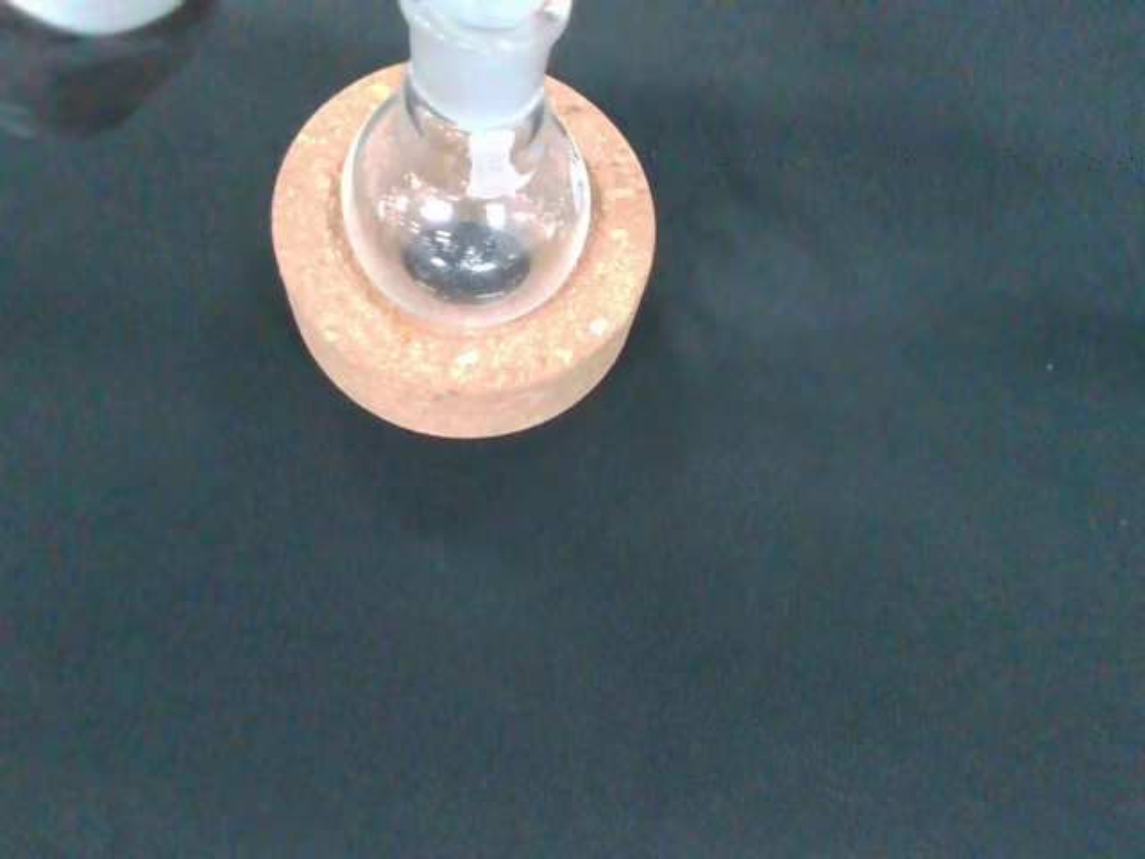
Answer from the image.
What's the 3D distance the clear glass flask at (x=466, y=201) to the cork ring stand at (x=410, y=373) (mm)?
35
